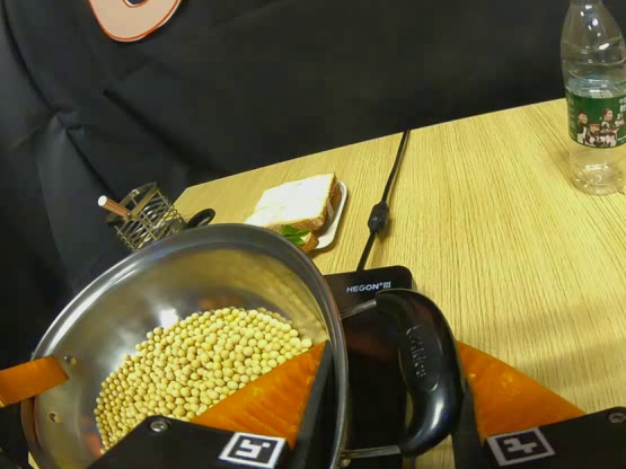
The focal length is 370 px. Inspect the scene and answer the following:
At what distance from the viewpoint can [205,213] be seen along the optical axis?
1.998 ft

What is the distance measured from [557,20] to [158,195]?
29.03 inches

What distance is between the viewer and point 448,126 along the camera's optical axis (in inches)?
20.23

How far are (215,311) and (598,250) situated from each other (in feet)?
1.028

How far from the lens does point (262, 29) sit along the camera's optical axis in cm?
53.0

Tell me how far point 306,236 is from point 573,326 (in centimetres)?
27.2

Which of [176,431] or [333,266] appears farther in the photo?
[333,266]

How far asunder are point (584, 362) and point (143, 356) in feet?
1.049

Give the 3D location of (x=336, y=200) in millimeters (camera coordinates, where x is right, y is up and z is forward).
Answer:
(28, 47, 436)

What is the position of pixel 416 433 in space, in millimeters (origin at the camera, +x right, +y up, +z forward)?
(27, -69, 89)

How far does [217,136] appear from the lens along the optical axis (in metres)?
0.732

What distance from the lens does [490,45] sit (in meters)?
0.459

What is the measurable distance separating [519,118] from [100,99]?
3.033ft

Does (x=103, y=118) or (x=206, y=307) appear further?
(x=103, y=118)

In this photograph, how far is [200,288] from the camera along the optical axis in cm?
26.6

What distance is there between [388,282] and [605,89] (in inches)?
10.08

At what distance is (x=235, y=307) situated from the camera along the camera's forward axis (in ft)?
0.857

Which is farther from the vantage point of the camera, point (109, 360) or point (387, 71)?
point (387, 71)

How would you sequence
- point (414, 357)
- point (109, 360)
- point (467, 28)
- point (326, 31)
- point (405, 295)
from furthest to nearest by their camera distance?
1. point (326, 31)
2. point (467, 28)
3. point (109, 360)
4. point (405, 295)
5. point (414, 357)

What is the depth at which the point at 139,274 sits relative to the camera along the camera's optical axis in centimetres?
26.8

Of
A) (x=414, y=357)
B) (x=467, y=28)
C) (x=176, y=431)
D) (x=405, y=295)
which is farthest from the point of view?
(x=467, y=28)

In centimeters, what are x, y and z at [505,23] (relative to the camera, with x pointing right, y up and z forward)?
(29.8, 38.4, 42.1)

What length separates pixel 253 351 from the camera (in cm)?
22.3
